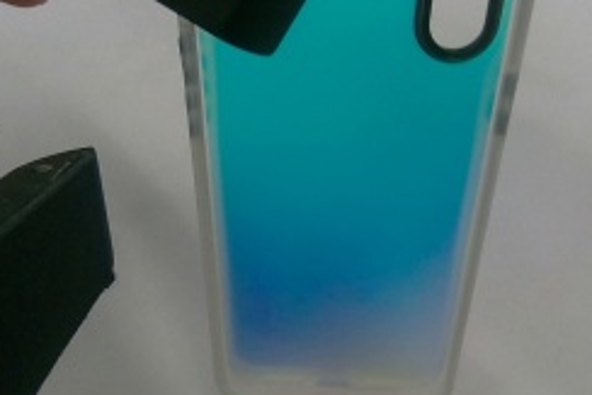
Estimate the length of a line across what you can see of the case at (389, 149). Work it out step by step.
Real size ≈ 7.6 cm
Endpoints: (192, 149), (501, 149)
Size in the image = 501 − 192 = 309 px
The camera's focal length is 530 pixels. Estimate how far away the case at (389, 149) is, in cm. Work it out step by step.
Depth = focal length × real size ÷ size in the image = 530 × 7.6 ÷ 309 = 13.0 cm
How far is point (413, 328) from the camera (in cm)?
15.5
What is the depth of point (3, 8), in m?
0.369
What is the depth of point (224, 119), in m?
0.126
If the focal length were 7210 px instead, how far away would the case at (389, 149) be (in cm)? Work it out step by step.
Depth = focal length × real size ÷ size in the image = 7210 × 7.6 ÷ 309 = 177.3 cm
